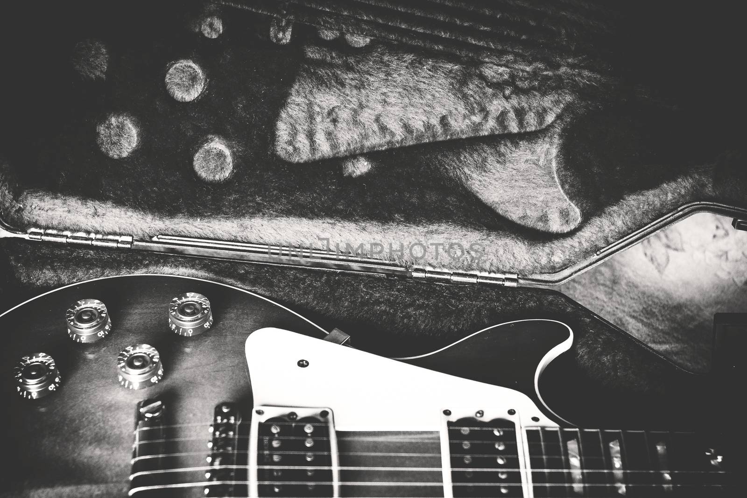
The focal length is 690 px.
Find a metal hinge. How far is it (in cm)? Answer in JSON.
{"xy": [466, 277], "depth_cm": 46.2}
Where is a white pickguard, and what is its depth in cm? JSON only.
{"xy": [372, 386], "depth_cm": 40.1}
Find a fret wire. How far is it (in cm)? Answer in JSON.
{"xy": [605, 459], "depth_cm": 39.4}
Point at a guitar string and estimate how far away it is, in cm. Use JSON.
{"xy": [412, 469], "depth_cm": 38.5}
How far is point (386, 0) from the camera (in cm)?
43.5
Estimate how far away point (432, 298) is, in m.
0.472
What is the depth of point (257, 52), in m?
0.439
